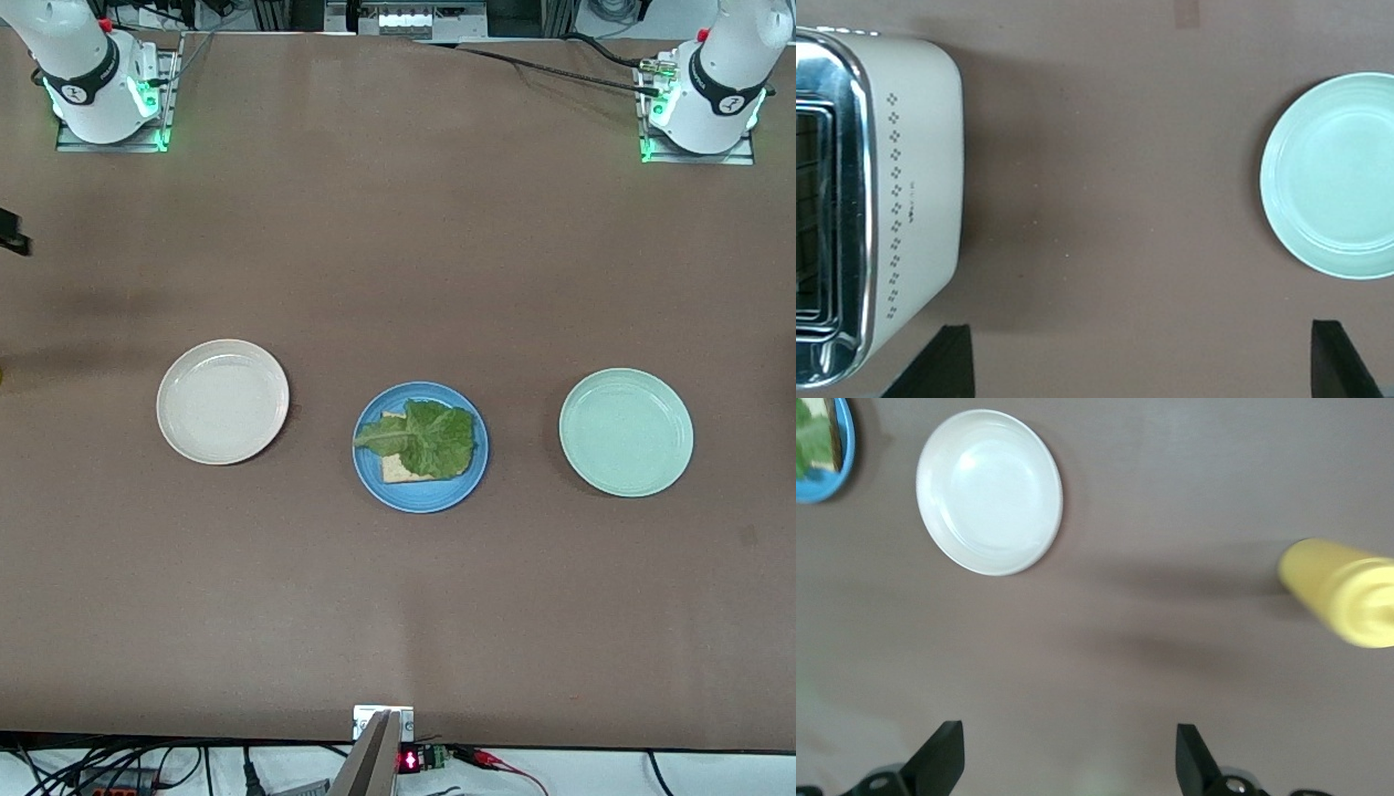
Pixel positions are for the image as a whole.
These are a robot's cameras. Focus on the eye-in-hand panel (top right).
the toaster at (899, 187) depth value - 409 mm.
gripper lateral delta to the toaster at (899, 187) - 194 mm to the left.
